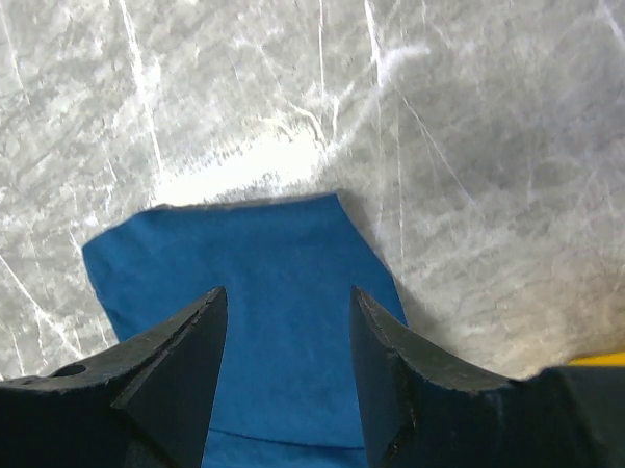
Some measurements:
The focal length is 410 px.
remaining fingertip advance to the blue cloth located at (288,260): 0.047 meters
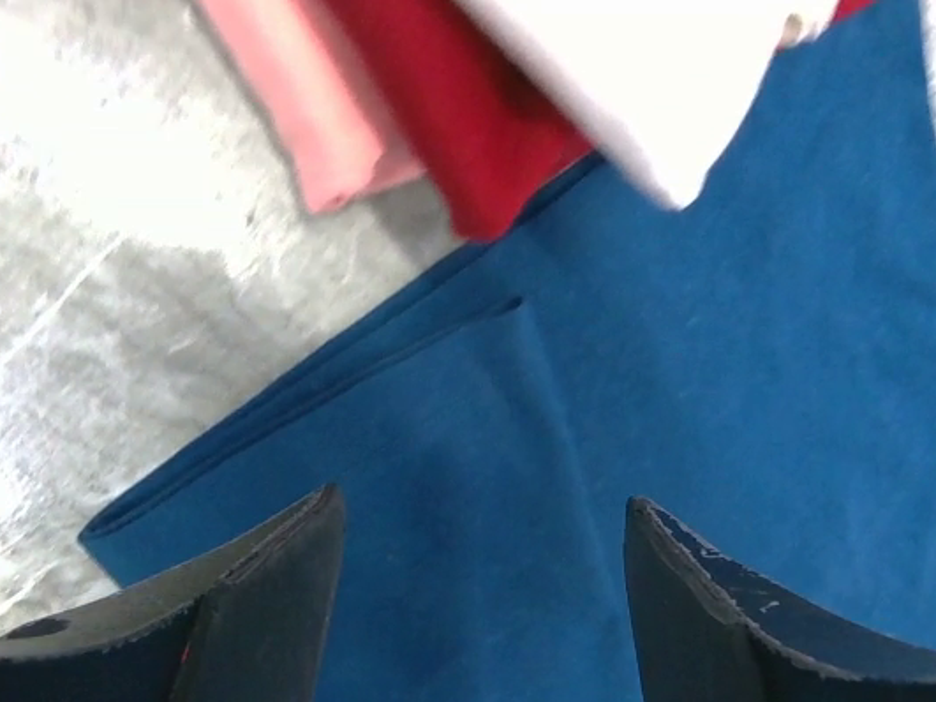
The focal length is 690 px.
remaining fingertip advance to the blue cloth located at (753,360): 0.097 meters
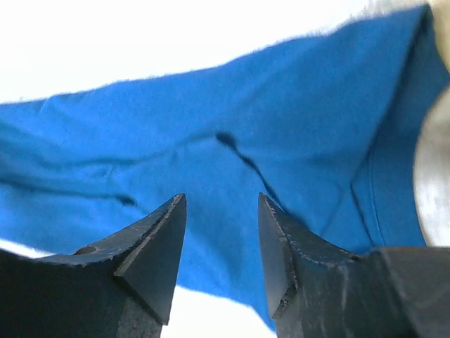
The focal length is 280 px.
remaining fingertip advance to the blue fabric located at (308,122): 0.046 meters
